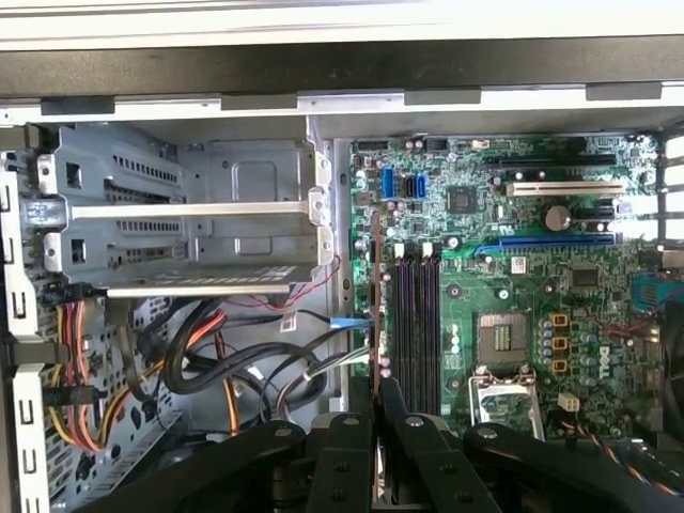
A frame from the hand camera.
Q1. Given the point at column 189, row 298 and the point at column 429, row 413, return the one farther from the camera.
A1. The point at column 429, row 413

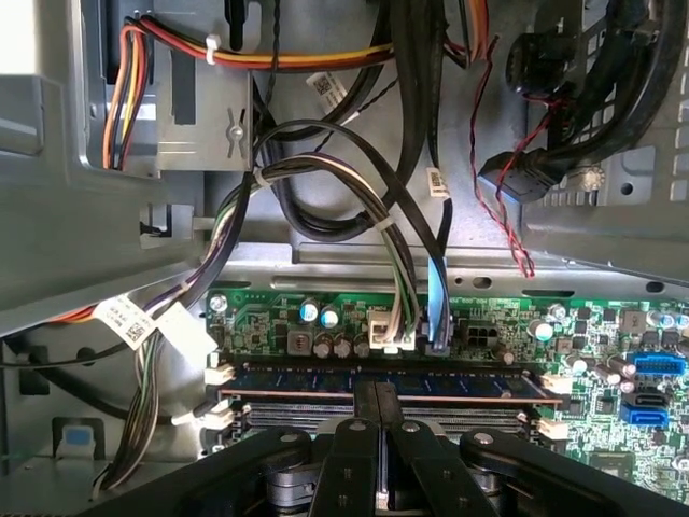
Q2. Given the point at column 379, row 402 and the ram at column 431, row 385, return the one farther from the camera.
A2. The ram at column 431, row 385

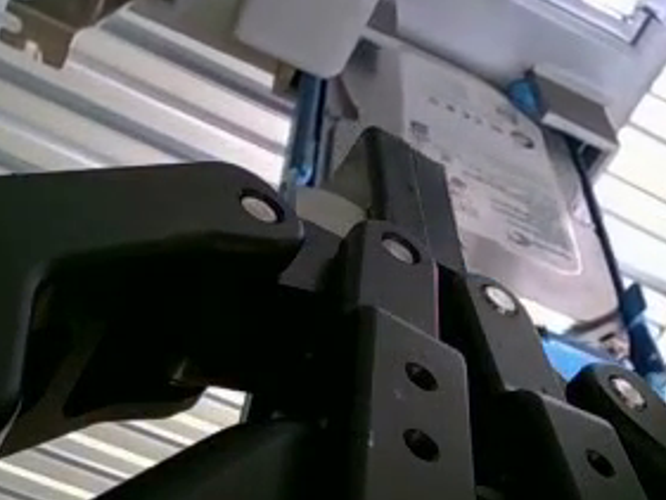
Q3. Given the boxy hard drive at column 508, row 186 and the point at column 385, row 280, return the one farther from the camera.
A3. The boxy hard drive at column 508, row 186

